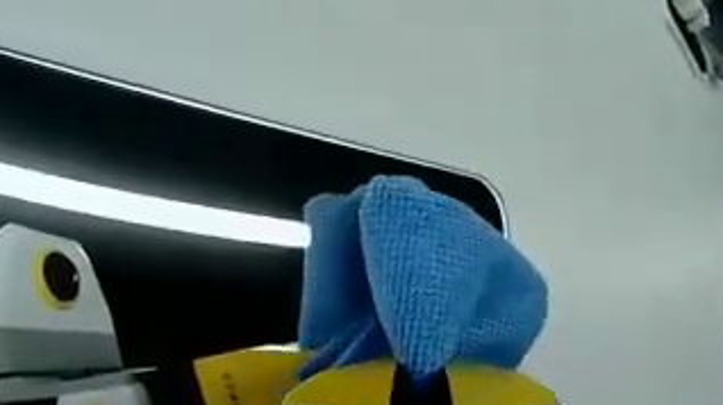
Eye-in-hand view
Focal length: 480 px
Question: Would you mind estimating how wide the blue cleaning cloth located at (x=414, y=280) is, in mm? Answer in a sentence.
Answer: For the blue cleaning cloth located at (x=414, y=280), the width is 49 mm.

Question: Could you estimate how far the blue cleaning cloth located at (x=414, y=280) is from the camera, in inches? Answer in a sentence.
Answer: The camera is separated from the blue cleaning cloth located at (x=414, y=280) by 4.7 in.

